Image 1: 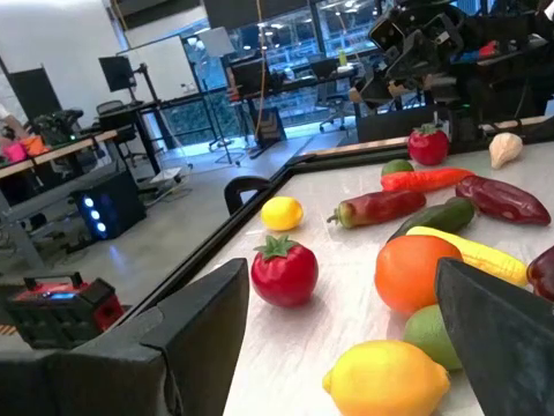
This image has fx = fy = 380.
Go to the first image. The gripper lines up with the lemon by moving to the right.
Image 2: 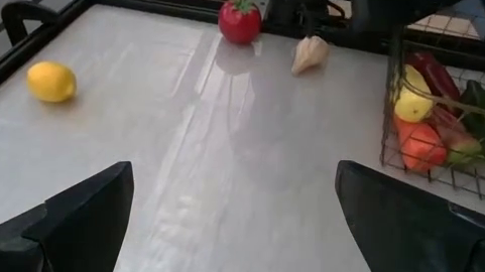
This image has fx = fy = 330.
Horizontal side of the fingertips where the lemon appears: left
